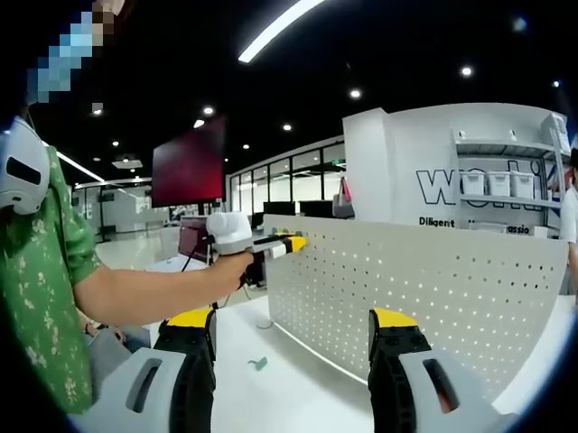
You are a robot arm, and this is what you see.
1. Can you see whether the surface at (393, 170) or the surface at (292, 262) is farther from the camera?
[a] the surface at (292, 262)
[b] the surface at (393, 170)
[b]
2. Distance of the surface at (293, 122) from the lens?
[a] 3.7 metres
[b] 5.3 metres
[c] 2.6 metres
[a]
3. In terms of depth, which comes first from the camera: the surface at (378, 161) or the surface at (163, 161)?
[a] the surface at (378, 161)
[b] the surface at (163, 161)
[b]
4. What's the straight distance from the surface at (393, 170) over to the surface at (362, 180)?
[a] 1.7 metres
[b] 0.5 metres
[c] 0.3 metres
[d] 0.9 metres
[b]
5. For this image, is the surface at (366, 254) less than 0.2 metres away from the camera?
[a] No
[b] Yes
[a]
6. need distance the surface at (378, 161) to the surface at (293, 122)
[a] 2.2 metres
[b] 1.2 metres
[a]
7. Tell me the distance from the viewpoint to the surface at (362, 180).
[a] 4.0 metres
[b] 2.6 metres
[b]
